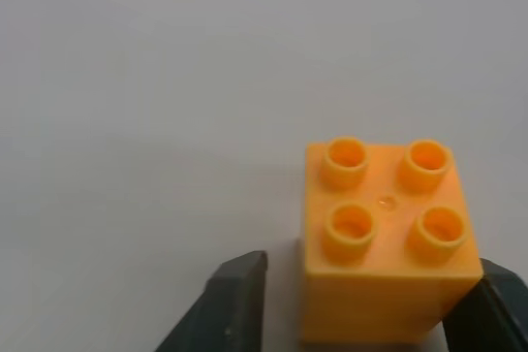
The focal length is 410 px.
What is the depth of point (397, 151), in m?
0.088
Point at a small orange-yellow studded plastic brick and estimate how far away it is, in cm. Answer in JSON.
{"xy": [391, 258], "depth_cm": 7.4}
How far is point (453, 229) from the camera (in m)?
0.076
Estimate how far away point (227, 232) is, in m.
0.105
